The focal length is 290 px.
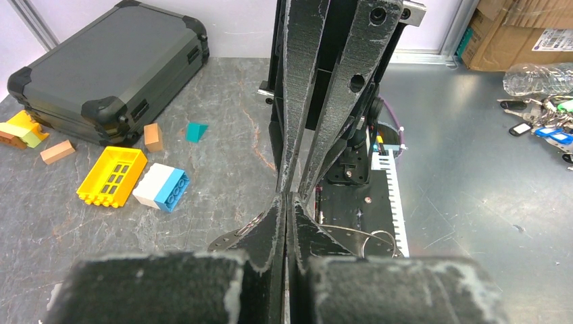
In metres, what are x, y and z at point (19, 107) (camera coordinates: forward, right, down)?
(0.632, -0.592, -0.121)

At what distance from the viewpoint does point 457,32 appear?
65.6 centimetres

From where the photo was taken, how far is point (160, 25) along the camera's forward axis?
61.8 cm

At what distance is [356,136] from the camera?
500 millimetres

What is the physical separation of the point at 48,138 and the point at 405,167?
0.680 meters

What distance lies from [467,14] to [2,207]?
37.55 inches

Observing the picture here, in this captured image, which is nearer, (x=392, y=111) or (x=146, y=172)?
(x=146, y=172)

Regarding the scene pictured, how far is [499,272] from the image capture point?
396 millimetres

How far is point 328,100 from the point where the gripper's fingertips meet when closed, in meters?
0.055

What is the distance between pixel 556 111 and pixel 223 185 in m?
0.647

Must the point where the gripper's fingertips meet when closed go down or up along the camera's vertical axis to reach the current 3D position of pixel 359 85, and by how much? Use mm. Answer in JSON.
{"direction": "up", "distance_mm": 60}

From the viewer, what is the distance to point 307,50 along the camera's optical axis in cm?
14.9

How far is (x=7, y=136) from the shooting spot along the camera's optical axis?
0.538m

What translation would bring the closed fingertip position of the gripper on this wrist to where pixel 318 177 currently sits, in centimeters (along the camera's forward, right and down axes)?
(2.0, 1.8, -1.0)

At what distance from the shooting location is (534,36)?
1.842 ft

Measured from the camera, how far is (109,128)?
48.9 centimetres

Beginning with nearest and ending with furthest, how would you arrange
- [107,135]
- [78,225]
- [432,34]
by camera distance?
1. [78,225]
2. [107,135]
3. [432,34]

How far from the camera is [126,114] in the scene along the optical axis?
504 mm

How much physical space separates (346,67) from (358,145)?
37.7 cm

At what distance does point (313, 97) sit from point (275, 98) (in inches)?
1.05

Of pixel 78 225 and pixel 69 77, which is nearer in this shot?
pixel 78 225

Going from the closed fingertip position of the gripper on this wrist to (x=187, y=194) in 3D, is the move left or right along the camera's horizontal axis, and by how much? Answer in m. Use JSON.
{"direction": "left", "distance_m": 0.170}

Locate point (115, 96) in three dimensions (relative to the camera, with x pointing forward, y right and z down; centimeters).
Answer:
(48.8, -29.6, -11.1)

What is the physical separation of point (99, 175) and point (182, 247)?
8.05 inches

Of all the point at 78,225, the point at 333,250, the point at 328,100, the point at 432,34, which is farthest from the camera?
the point at 432,34

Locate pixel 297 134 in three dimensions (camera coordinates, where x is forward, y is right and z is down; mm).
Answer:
(155, 3, -15)

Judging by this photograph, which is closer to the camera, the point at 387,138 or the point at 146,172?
the point at 146,172
